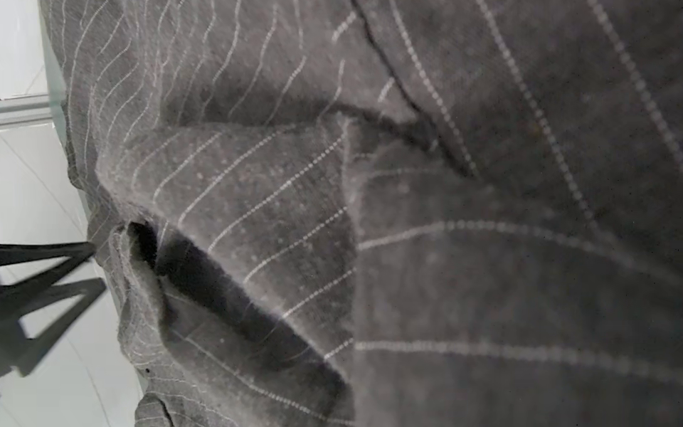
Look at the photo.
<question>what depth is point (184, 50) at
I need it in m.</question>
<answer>0.170 m</answer>
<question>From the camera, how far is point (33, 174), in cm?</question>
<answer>77.6 cm</answer>
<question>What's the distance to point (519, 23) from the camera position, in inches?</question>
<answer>2.4 in</answer>
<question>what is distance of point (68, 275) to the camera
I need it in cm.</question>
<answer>43.4 cm</answer>
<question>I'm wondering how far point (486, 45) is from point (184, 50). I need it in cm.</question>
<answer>13.0 cm</answer>
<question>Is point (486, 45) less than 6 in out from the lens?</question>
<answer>yes</answer>
